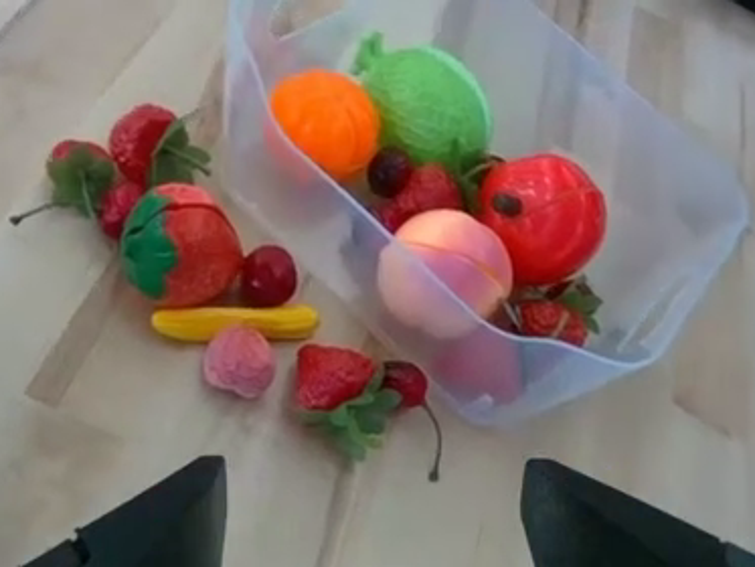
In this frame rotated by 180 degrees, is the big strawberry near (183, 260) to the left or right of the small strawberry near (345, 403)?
right
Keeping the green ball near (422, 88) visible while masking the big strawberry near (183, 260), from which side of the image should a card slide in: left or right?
left
